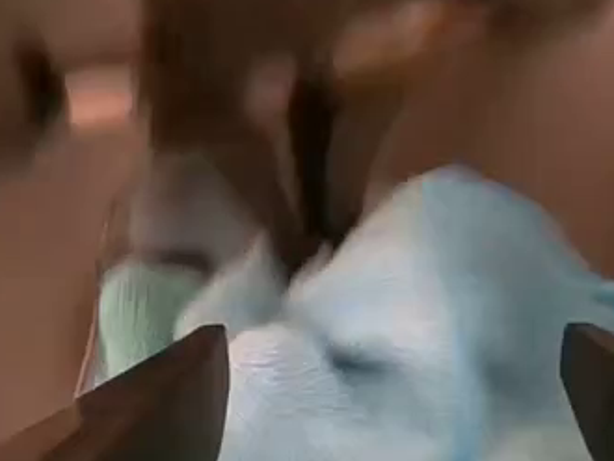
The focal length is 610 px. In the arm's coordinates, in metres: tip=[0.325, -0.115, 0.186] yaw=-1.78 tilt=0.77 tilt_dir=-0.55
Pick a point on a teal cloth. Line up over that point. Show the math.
Teal cloth: at (387, 417)
Where the gripper would land: (324, 394)
Offset right in the image ≈ 0.016 m
Offset up in the image ≈ -0.006 m
Image right, in the arm's axes = (cos(yaw), sin(yaw)) = (cos(-1.78), sin(-1.78)) = (-0.208, -0.978)
Image up, in the arm's axes = (-sin(yaw), cos(yaw)) = (0.978, -0.208)
Move = offset right × image right + offset up × image up = 0.016 × (-0.208, -0.978) + (-0.006) × (0.978, -0.208) = (-0.009, -0.014) m
Goal = tip + move = (0.325, -0.115) + (-0.009, -0.014) = (0.316, -0.129) m
Length of the move = √((-0.009)² + (-0.014)²) = 0.017 m
Lined up before moving (within 0.02 m)? 0.017 < 0.02, so yes
